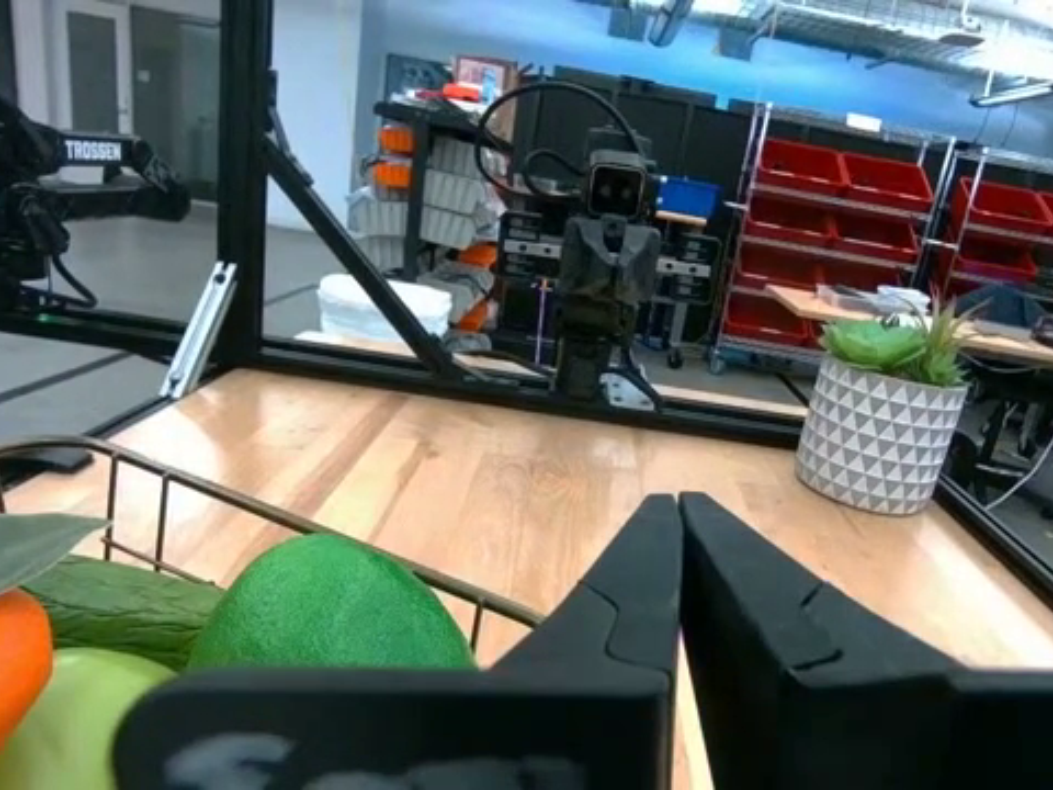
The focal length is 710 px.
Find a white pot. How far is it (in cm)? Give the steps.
Location: (880, 420)
Opposite edges: (805, 421), (943, 455)
Size in the image = sqrt((943 - 805)^2 + (455 - 421)^2) = 142 px
Real size ≈ 12.4 cm
Depth = focal length * real size / size in the image = 710 * 12.4 / 142 = 62.0 cm
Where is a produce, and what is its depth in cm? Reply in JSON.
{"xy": [325, 604], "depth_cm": 16.6}
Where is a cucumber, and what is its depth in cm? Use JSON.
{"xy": [130, 611], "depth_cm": 20.2}
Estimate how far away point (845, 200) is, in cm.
415.0
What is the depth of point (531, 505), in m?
0.546
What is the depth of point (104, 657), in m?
0.175
